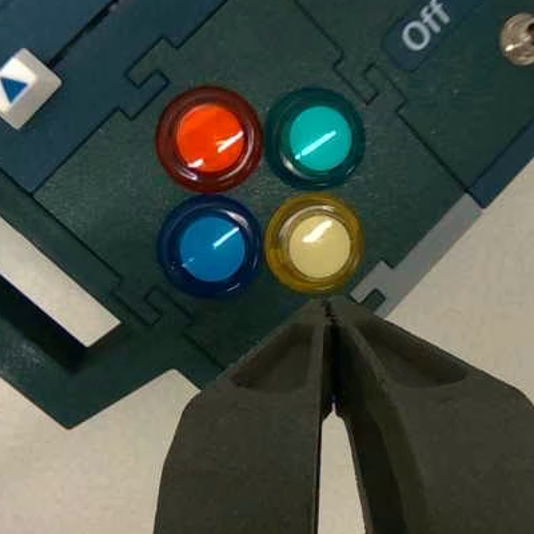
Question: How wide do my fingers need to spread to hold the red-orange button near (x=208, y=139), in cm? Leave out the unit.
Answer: 3.2

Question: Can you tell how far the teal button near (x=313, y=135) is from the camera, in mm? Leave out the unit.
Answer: 177

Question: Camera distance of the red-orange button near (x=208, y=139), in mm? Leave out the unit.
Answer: 172

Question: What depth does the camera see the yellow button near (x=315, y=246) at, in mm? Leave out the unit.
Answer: 181

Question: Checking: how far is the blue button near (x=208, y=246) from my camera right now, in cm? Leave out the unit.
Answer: 17.5

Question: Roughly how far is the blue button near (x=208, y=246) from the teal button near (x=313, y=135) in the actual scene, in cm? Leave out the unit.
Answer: 4.6

